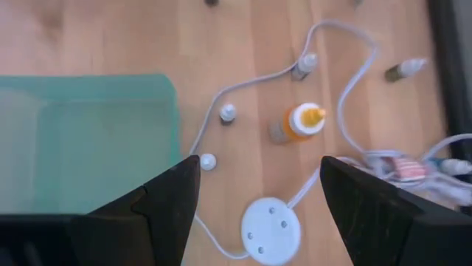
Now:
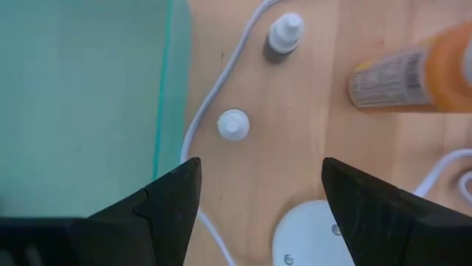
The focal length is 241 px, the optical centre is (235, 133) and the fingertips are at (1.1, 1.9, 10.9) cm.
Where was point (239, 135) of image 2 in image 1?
[211, 167]
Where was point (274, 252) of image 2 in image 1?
[242, 232]
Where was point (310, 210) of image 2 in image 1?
[261, 204]
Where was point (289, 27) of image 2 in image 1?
[227, 111]
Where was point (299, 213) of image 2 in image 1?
[255, 206]
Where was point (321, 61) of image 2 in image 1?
[252, 120]
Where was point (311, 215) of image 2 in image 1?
[261, 206]
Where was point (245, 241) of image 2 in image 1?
[225, 228]
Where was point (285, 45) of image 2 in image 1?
[228, 118]
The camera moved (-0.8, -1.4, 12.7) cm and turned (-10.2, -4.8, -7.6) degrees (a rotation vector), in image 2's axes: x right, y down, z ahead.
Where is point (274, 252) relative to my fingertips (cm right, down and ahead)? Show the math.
In image 1: (242, 232)
Lens distortion: small
With the camera's turn undone = (242, 232) rotated by (10.2, 4.8, 7.6) degrees = (252, 187)
Shift in y = 187 - 252 = -65 px
Pixels from centre = 187 - 133 = 54 px
Depth = (focal length × move down - pixels from centre × move ahead) / shift = (241 × (-1.4) - 54 × 12.7) / (-65) = (-337.4 - 685.8) / (-65) = -1023.2 / (-65) = 15.7 cm
Right of the camera = (x - centre x) × depth / focal length = (274 - 235) × 15.7 / 241 = 2.5 cm
Down from the camera = (y - centre y) × depth / focal length = (252 - 133) × 15.7 / 241 = 7.8 cm
Offset = (right, down, depth) - fingertips = (2.5, 7.8, 15.7) - (1.1, 1.9, 10.9) = (1.4, 5.9, 4.8) cm
Is that point where the fingertips would close? no
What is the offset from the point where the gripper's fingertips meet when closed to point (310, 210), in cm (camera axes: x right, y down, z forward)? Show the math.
In image 1: (261, 204)
Lens distortion: small
With the camera's turn undone = (261, 204) rotated by (10.2, 4.8, 7.6) degrees = (274, 164)
Shift in y = 164 - 210 = -46 px
Pixels from centre = 164 - 133 = 31 px
Depth = (focal length × move down - pixels from centre × move ahead) / shift = (241 × (-1.4) - 31 × 12.7) / (-46) = (-337.4 - 393.7) / (-46) = -731.1 / (-46) = 15.9 cm
Right of the camera = (x - centre x) × depth / focal length = (310 - 235) × 15.9 / 241 = 4.9 cm
Down from the camera = (y - centre y) × depth / focal length = (210 - 133) × 15.9 / 241 = 5.1 cm
Offset = (right, down, depth) - fingertips = (4.9, 5.1, 15.9) - (1.1, 1.9, 10.9) = (3.8, 3.2, 5.0) cm
Is that point where the fingertips would close? no
